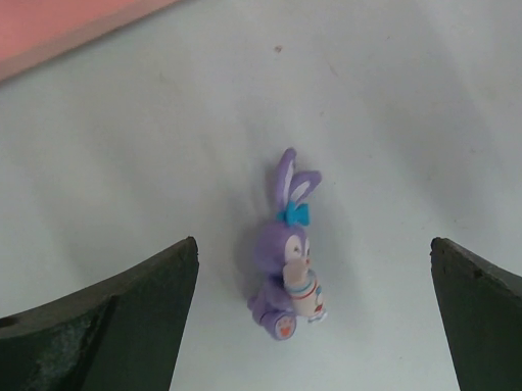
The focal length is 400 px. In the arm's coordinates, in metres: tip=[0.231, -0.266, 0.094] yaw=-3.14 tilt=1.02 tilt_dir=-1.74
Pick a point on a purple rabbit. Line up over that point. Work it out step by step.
Purple rabbit: at (283, 243)
Spot straight below the gripper: (286, 248)
Error right in the image ~ -0.001 m
Error up in the image ~ 0.003 m
Image right, in the arm's axes = (cos(yaw), sin(yaw)) = (cos(-3.14), sin(-3.14)) = (-1.000, -0.002)
Image up, in the arm's axes = (-sin(yaw), cos(yaw)) = (0.002, -1.000)
Move = error right * image right + error up * image up = -0.001 * (-1.000, -0.002) + 0.003 * (0.002, -1.000) = (0.001, -0.003) m
New position = tip + move = (0.231, -0.266) + (0.001, -0.003) = (0.232, -0.269) m
Distance to move = sqrt(0.001**2 + (-0.003)**2) = 0.003 m
Already lined up (within 0.02 m)? 0.003 < 0.02, so yes
